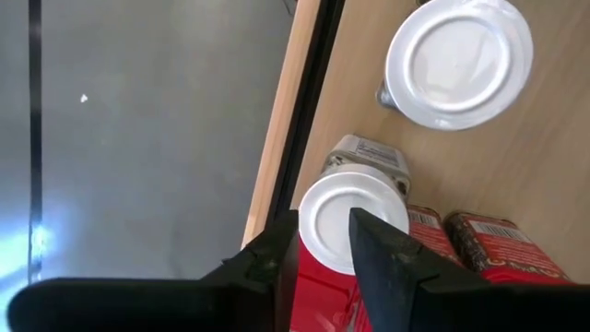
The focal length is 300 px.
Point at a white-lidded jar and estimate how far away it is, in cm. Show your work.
Pixel: (459, 60)
Opposite edges: (391, 44), (526, 79)
Apparent size = √((526 − 391)² + (79 − 44)²) = 139 px
True size ≈ 4.1 cm
Depth = focal length × true size / apparent size = 300 × 4.1 / 139 = 8.8 cm
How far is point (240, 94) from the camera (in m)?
0.873
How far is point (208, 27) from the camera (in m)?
0.847
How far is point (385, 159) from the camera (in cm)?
16.8
